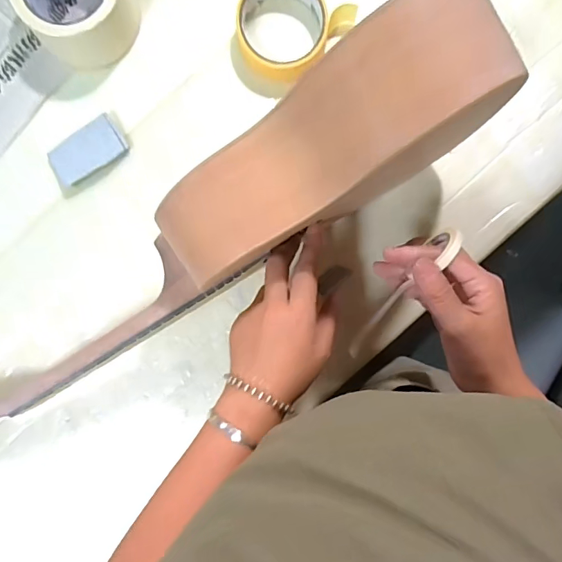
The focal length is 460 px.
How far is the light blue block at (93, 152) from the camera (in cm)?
44.2
